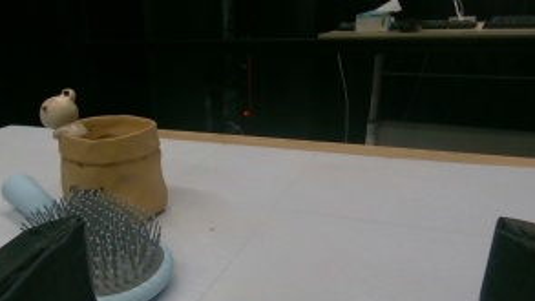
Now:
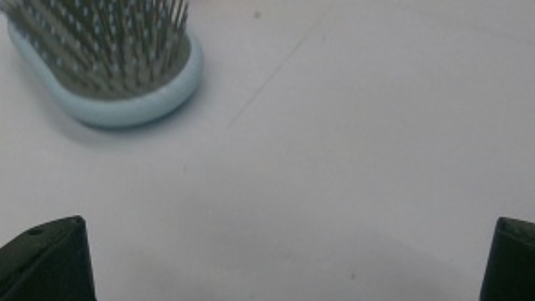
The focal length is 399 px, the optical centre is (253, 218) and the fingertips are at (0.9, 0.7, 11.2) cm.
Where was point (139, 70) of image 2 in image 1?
[127, 272]
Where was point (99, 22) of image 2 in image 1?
[100, 243]
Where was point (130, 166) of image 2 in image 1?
out of view
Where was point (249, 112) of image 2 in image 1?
[210, 294]
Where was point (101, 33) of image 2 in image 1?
[101, 250]
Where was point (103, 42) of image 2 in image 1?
[102, 256]
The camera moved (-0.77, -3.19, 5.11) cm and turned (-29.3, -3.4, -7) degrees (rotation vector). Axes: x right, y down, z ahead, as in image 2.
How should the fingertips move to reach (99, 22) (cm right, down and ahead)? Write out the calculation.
Same point in image 1: (100, 243)
Lens distortion: small
Without the rotation = (100, 243) rotated by (29.3, 3.4, 7) degrees = (122, 8)
Shift in x = 122 - 99 = 23 px
Pixels from centre = 122 - 253 = -131 px
Depth = (focal length * move right - pixels from centre * move ahead) / shift = (399 * (-0.77) - (-131) * 5.11) / 23 = (-307.23 - (-669.41)) / 23 = 362.18 / 23 = 15.7 cm
Right of the camera = (x - centre x) * depth / focal length = (99 - 253) * 15.7 / 399 = -6.1 cm
Down from the camera = (y - centre y) * depth / focal length = (22 - 218) * 15.7 / 399 = -7.7 cm
Offset = (right, down, depth) - fingertips = (-6.1, -7.7, 15.7) - (0.9, 0.7, 11.2) = (-7.0, -8.4, 4.5) cm
Is that point where the fingertips would close? no
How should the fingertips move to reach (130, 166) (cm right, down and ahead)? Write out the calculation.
Same point in image 1: out of view, so can't triangulate
Depth by eye ~ 16.5 cm
Right of the camera = (x - centre x) * depth / focal length = (130 - 253) * 16.5 / 399 = -5.1 cm
Down from the camera = (y - centre y) * depth / focal length = (166 - 218) * 16.5 / 399 = -2.2 cm
Offset = (right, down, depth) - fingertips = (-5.1, -2.2, 16.5) - (0.9, 0.7, 11.2) = (-6.0, -2.9, 5.3) cm
Is that point where the fingertips would close? no
